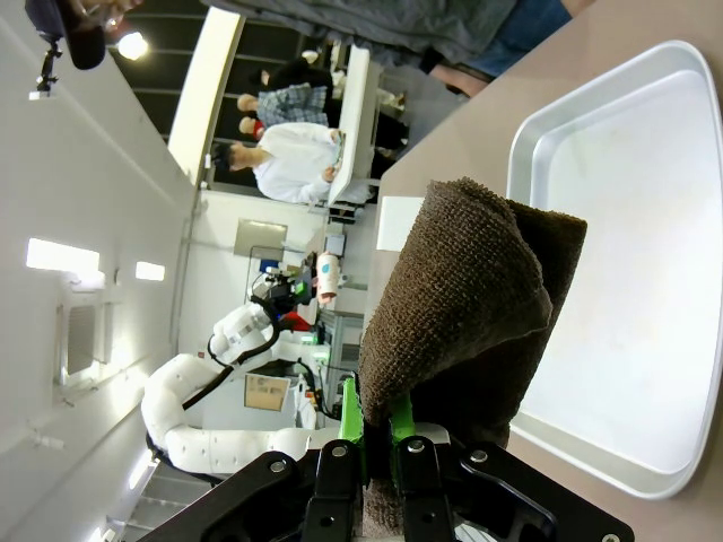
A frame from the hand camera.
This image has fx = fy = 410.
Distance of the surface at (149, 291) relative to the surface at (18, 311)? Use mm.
2480 mm
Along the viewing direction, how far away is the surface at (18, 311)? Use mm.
About 1781 mm.
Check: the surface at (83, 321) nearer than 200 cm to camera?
No.
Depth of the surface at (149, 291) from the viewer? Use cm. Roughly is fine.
Approximately 423 cm.
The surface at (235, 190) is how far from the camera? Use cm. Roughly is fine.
Looks like 575 cm.
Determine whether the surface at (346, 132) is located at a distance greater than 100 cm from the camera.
Yes.
